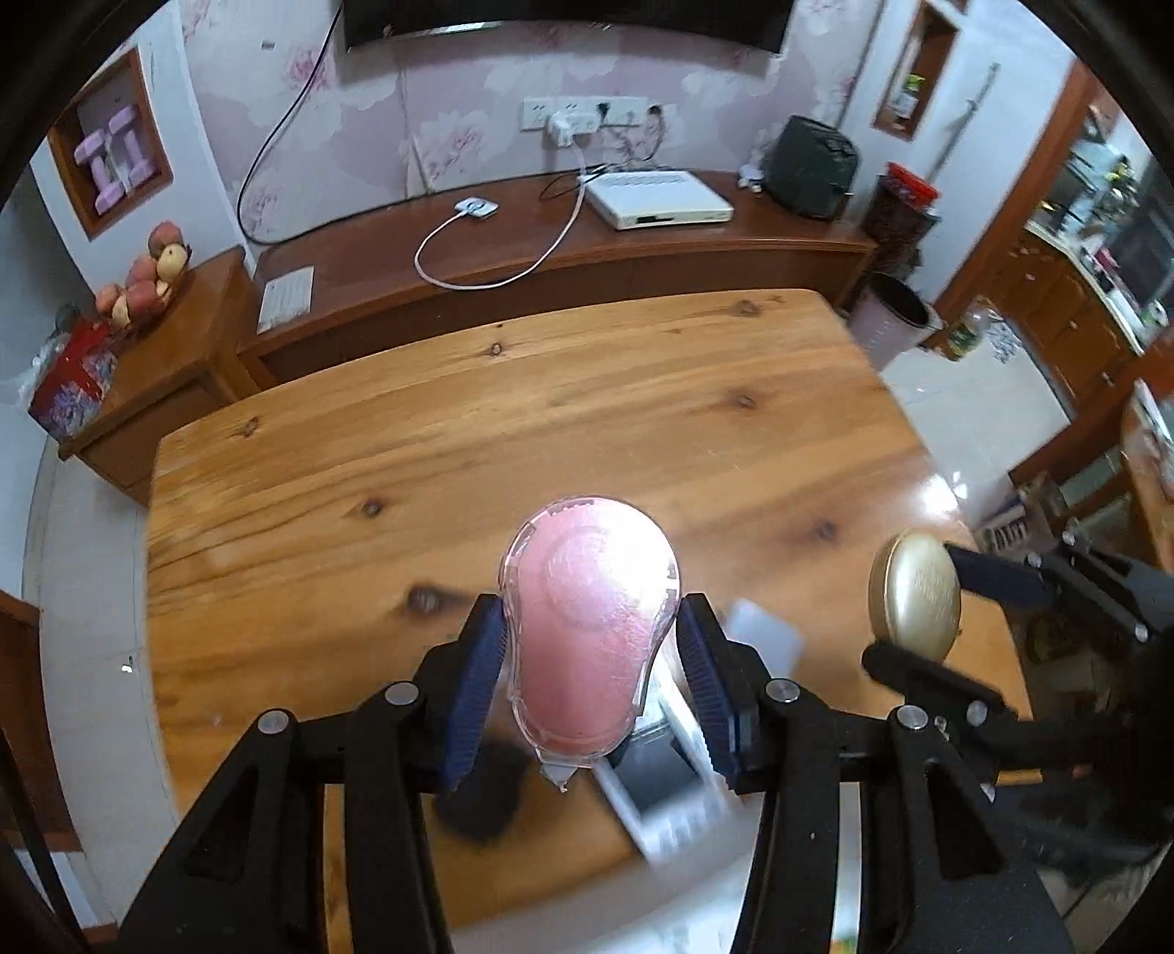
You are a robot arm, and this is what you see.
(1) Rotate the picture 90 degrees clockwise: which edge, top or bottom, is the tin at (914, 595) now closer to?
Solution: Bottom.
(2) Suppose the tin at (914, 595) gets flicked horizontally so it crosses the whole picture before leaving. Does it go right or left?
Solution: Left.
